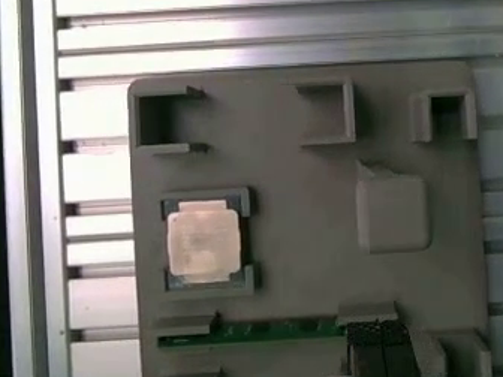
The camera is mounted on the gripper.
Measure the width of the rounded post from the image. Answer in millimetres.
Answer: 28 millimetres.
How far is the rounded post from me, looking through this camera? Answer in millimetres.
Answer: 234 millimetres.
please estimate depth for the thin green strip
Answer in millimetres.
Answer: 357 millimetres.
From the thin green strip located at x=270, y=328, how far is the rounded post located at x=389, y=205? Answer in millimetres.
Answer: 166 millimetres.
